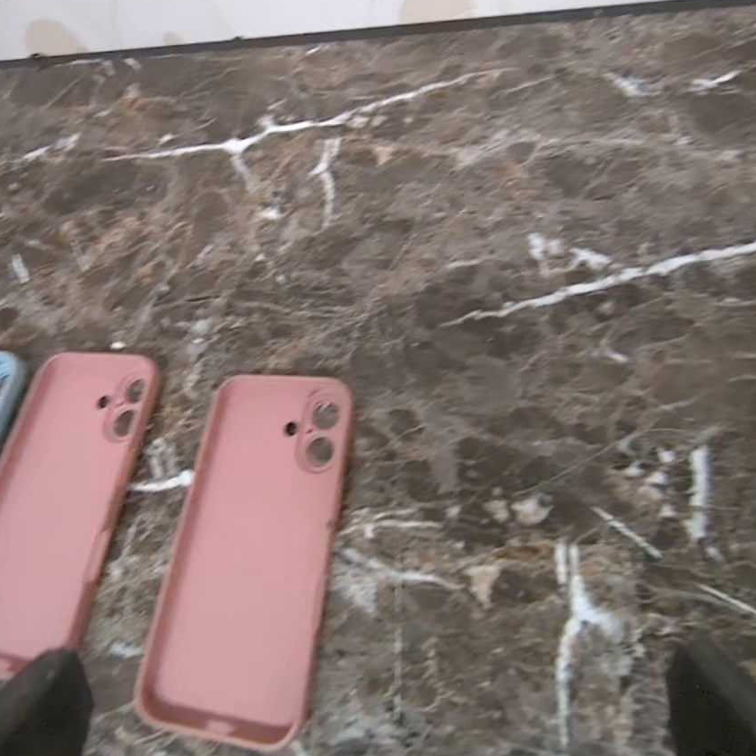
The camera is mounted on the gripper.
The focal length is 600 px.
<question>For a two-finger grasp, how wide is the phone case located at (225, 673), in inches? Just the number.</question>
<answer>3.0</answer>
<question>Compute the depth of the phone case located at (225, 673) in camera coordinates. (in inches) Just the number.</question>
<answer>10.2</answer>
